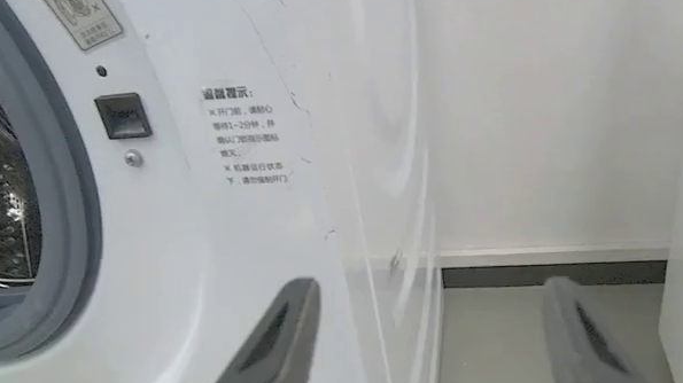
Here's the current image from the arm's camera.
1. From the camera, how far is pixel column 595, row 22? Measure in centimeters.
67.9 cm
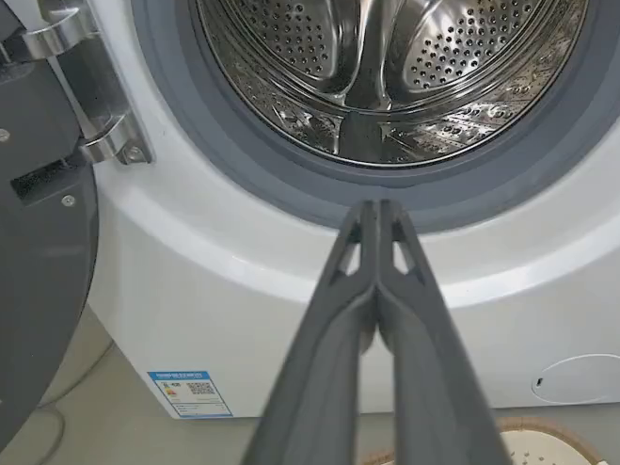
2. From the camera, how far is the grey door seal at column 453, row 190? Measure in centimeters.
38.7 cm
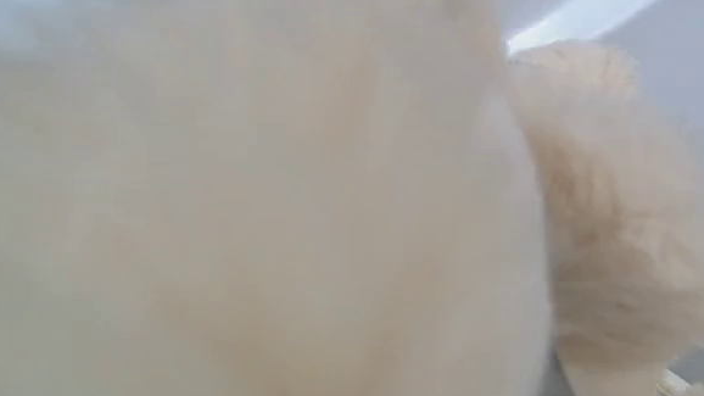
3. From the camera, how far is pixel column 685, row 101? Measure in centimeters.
30.2 cm
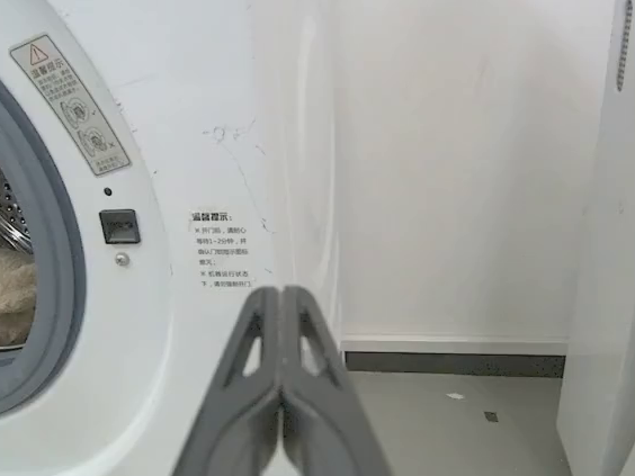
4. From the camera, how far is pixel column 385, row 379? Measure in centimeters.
95.4 cm
